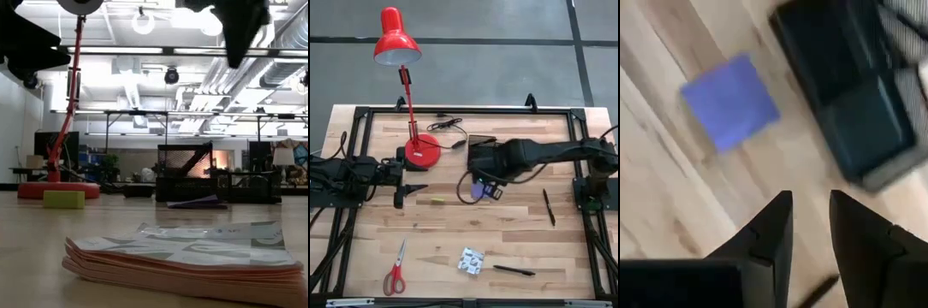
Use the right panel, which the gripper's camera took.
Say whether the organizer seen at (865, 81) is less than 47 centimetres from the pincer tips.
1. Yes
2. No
1

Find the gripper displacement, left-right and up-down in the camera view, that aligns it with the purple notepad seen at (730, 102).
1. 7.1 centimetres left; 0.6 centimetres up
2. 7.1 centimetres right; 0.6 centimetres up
1

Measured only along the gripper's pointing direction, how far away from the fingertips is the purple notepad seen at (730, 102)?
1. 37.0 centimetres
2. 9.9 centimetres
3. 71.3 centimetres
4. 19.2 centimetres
4

